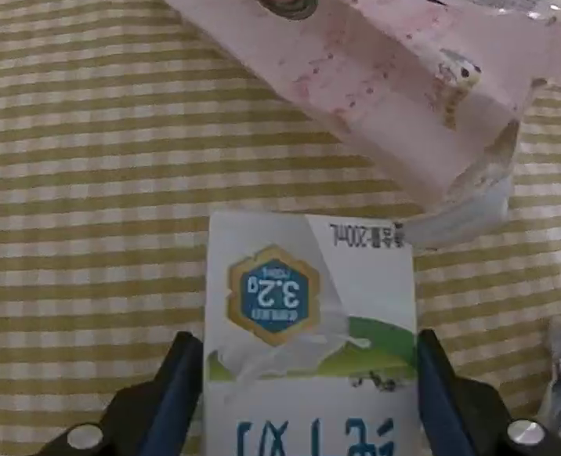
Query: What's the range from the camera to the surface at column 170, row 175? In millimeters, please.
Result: Roughly 162 millimeters
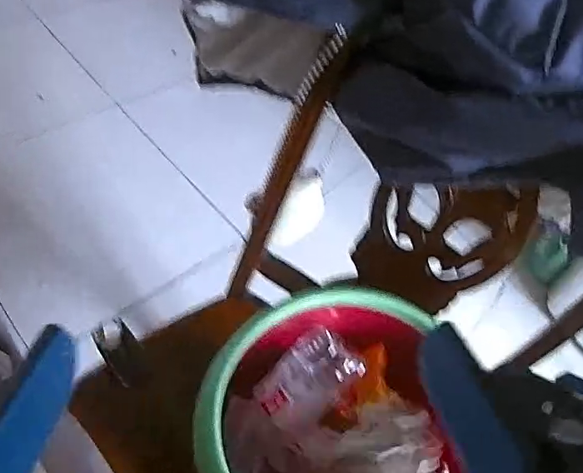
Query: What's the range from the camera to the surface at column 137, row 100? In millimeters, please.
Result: Roughly 1470 millimeters
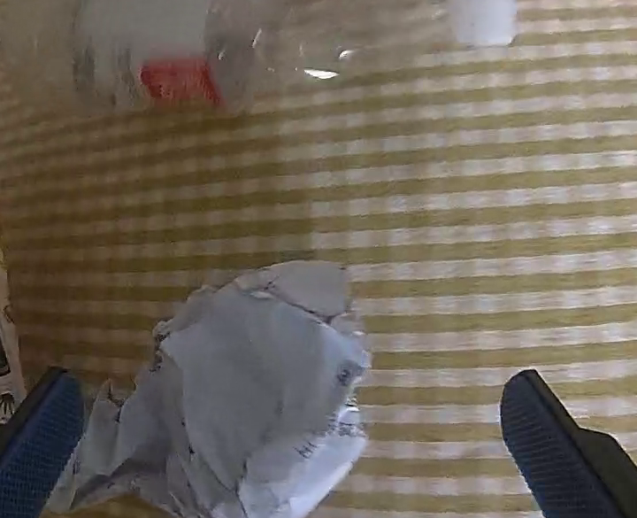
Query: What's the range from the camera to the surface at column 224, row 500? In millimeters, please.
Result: Roughly 111 millimeters
